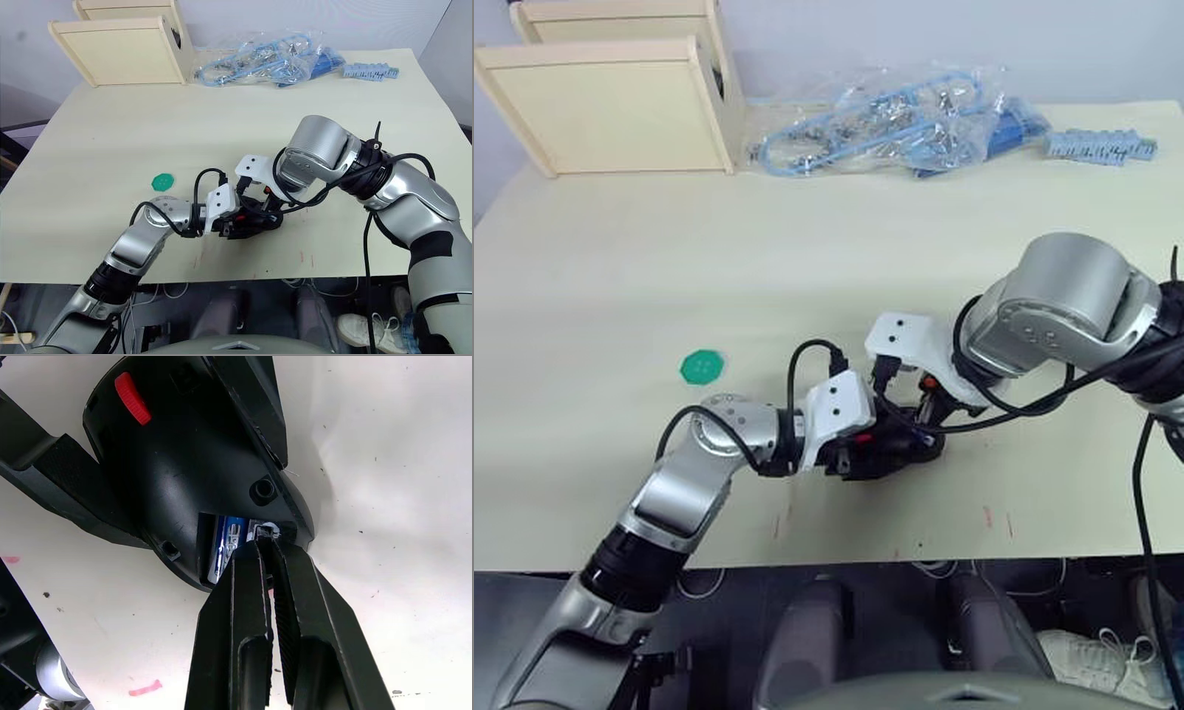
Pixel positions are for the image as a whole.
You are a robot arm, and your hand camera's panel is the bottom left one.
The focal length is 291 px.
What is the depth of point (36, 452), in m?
0.085
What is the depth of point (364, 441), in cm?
11.2
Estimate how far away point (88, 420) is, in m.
0.113
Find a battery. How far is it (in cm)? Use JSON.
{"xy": [225, 543], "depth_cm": 11.2}
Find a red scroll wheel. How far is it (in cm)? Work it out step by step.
Position in the image: (133, 398)
Edge pixels: (119, 375), (144, 424)
Size in pixels = √((144 - 119)² + (424 - 375)²) = 55 px
True size ≈ 1.8 cm
Distance from the camera = focal length · true size / size in pixels = 291 · 1.8 / 55 = 9.5 cm
